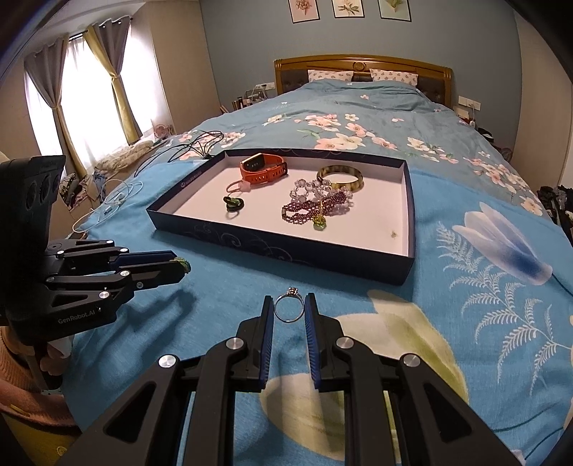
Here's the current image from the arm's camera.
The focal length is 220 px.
(1) Now determine: the wooden headboard seen at [362, 68] or the dark blue tray seen at [287, 247], which is farther from the camera?
Solution: the wooden headboard
(2) Along the viewing direction, how far away is the spot at [432, 101]?
Solution: about 130.6 cm
(3) Is the spot at [319, 354] located more distant from the camera compared to the spot at [140, 127]?
Solution: no
(4) What's the camera's distance to the spot at [258, 166]?
Solution: about 32.5 cm
(5) which one is more distant the spot at [419, 364] or the spot at [355, 101]
Solution: the spot at [355, 101]
(6) how far away is the spot at [225, 338] from the camera in this shot
Solution: about 14.6 cm
